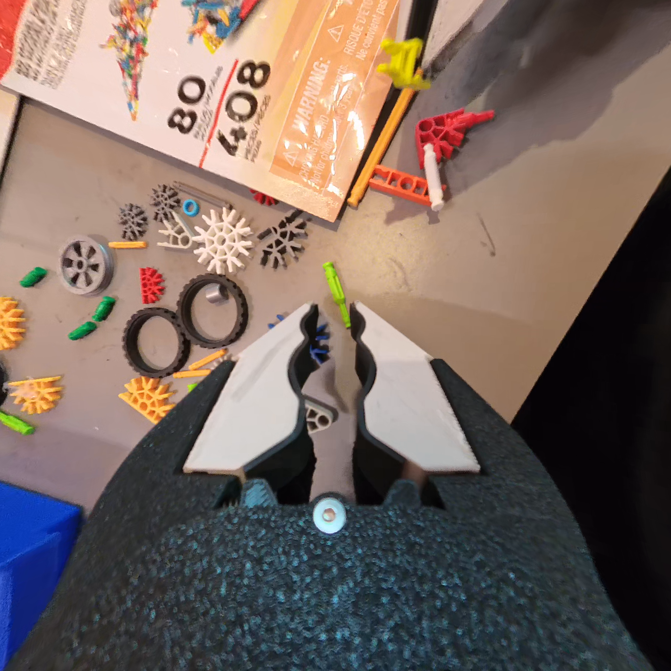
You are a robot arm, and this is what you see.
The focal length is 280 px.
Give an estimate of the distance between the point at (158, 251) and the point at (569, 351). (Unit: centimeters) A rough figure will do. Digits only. 25
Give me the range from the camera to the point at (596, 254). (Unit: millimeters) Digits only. 135
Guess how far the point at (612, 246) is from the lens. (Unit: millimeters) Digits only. 133
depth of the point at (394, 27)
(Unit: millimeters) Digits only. 131
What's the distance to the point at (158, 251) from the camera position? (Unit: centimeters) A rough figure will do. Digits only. 18
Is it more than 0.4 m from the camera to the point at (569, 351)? Nope.
